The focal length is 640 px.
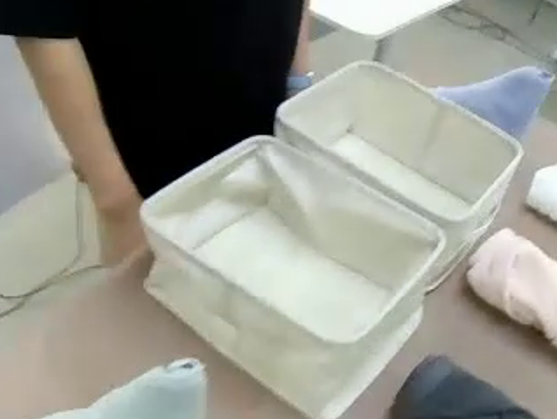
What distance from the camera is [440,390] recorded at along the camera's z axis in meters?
0.604

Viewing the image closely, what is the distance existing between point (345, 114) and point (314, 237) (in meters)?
0.249

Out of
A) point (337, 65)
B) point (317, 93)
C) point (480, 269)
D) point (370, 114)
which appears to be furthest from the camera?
point (337, 65)

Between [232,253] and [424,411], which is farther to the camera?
[232,253]

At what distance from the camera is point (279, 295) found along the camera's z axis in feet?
2.477

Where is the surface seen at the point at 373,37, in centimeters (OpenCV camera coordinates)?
(19.3, -36.6, 130.6)

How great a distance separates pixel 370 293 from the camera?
2.544 ft

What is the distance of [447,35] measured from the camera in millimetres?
3398

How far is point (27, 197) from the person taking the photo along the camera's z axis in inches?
82.35

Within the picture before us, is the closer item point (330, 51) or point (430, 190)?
point (430, 190)

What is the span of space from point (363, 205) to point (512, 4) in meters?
3.767

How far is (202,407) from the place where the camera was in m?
0.482

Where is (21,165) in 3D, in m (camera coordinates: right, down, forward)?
(-0.943, -0.174, 2.205)

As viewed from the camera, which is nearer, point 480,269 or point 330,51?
point 480,269

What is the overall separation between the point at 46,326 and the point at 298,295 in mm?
303

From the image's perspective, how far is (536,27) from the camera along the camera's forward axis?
12.164ft

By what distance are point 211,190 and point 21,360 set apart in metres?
0.304

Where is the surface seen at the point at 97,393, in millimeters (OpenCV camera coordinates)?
(-199, 191, 644)

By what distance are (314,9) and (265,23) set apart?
619 millimetres

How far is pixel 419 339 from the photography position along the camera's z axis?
739 mm

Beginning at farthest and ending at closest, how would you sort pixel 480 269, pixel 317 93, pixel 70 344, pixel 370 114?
pixel 370 114 > pixel 317 93 > pixel 480 269 > pixel 70 344

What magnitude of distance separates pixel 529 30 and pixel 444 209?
10.670ft

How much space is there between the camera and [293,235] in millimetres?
826
